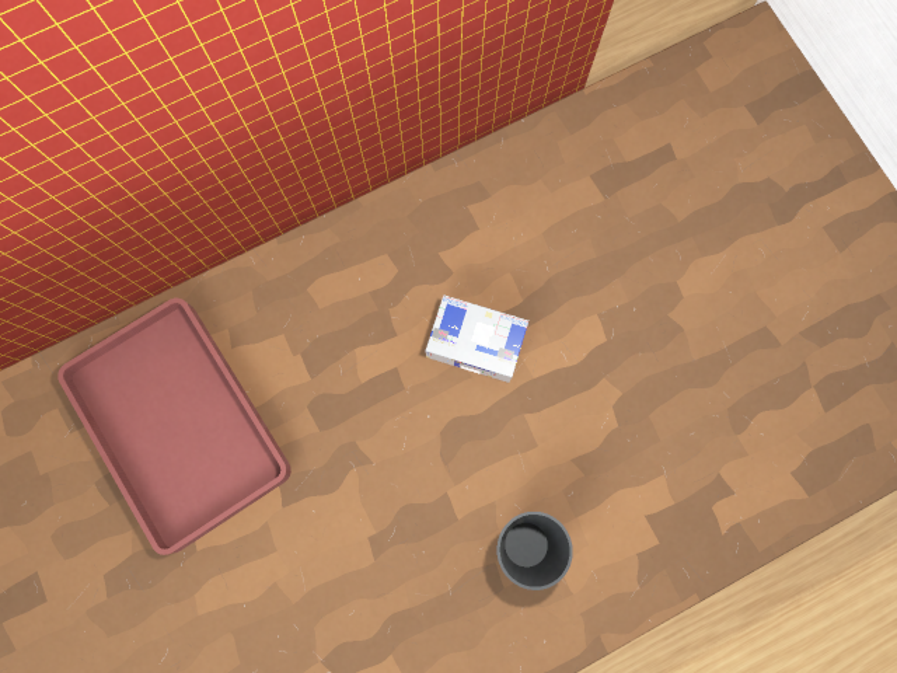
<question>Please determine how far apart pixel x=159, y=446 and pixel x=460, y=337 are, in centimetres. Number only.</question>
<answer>37</answer>
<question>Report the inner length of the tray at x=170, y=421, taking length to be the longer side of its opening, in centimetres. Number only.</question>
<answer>24</answer>
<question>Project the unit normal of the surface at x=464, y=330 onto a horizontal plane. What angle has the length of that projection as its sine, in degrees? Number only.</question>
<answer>0</answer>
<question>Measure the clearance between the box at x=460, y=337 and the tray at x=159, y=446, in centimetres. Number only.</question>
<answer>20</answer>
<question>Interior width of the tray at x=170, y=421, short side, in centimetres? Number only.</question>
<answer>15</answer>
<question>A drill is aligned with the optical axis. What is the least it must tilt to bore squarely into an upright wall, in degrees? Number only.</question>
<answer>78</answer>
